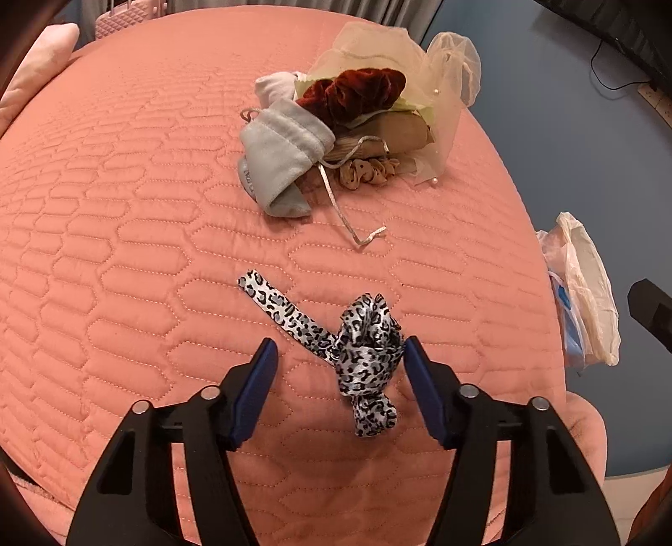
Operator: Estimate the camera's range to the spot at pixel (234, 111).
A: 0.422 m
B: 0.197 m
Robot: B: 0.197 m
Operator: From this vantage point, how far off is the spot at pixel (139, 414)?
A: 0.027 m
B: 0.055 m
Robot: B: 0.055 m
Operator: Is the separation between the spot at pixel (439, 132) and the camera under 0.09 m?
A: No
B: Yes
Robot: A: No
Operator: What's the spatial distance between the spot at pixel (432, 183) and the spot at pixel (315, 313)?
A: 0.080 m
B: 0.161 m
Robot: B: 0.161 m
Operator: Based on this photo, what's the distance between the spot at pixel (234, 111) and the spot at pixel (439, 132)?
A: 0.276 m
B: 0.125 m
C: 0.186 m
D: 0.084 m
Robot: C: 0.186 m
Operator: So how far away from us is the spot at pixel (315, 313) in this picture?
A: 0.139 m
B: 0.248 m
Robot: A: 0.139 m
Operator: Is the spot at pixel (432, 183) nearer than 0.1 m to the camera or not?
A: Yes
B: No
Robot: B: No
